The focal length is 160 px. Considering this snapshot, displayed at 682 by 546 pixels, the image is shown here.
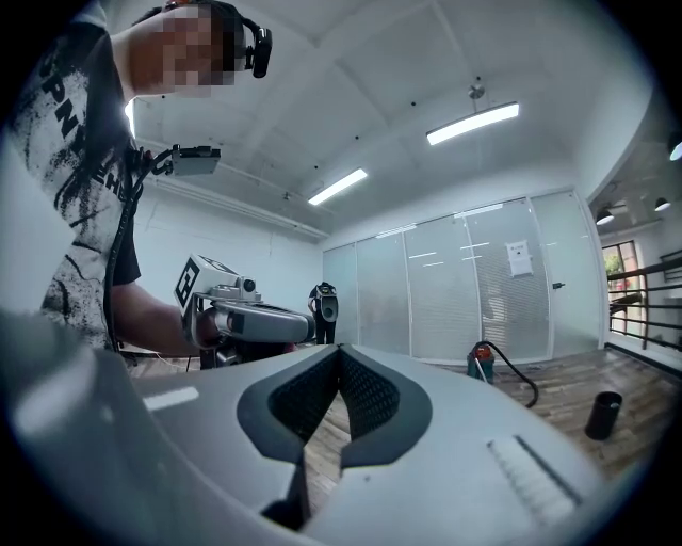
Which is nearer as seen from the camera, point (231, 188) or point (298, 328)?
point (298, 328)

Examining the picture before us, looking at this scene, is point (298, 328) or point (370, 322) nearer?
point (298, 328)

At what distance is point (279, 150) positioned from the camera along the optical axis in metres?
2.375

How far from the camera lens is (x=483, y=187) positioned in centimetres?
183.7

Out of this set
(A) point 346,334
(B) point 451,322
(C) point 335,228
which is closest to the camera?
(B) point 451,322

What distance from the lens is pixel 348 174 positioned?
2.029 meters

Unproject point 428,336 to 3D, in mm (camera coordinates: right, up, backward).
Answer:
(1322, -1026, -2186)

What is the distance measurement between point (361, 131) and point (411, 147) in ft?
2.906

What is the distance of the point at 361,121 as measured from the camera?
191.1 centimetres

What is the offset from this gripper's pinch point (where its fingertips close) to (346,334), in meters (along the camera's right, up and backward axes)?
(0.111, -1.291, -3.085)

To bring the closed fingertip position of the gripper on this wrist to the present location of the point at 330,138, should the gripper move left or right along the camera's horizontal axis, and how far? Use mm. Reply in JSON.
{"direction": "left", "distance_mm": 170}

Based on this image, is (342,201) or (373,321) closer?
(373,321)

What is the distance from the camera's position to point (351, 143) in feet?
7.513

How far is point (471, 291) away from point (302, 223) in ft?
10.746

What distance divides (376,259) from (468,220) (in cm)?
165.6

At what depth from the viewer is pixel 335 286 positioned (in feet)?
11.668

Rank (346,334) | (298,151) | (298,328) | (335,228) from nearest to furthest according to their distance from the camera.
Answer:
(298,328) → (298,151) → (346,334) → (335,228)

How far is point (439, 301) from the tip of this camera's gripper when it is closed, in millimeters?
2558

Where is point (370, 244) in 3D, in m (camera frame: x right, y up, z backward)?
(0.552, 0.469, -3.091)

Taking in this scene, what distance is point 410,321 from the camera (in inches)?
94.68

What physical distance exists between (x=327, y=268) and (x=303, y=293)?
82.2 centimetres

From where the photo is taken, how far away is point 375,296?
2872mm

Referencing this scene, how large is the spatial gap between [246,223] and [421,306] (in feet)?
11.638

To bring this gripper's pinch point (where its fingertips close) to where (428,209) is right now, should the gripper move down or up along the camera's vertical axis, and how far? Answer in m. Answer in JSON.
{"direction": "up", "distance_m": 1.036}

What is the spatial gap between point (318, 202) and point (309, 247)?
1437 millimetres

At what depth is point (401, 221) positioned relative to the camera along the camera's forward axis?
8.920 feet

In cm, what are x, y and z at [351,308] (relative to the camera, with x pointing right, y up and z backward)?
(18.8, -80.1, -320.1)
